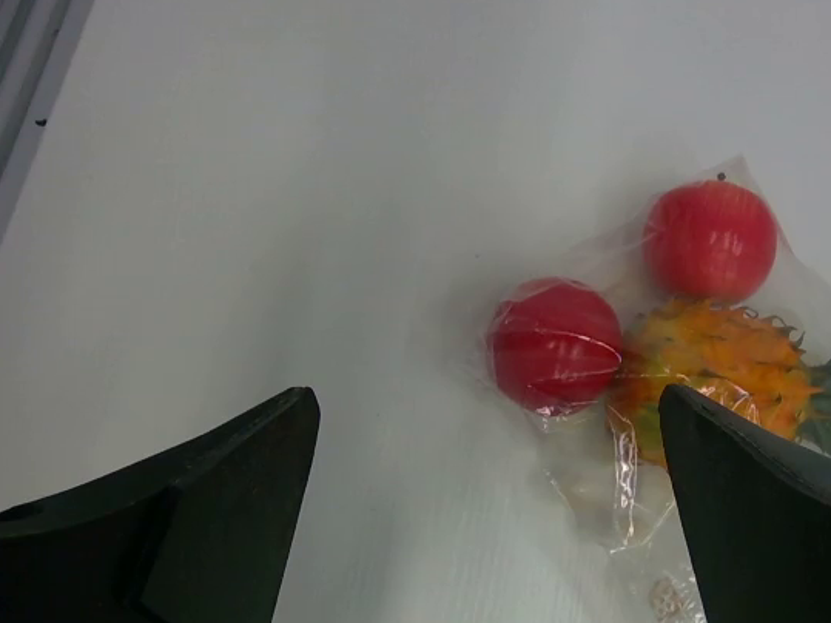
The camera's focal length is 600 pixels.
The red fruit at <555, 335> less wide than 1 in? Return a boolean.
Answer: false
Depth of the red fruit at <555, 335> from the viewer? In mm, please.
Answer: around 304 mm
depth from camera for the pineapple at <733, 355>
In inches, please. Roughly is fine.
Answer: around 12 in
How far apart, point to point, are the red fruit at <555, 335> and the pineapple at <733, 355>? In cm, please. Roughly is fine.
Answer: around 9 cm
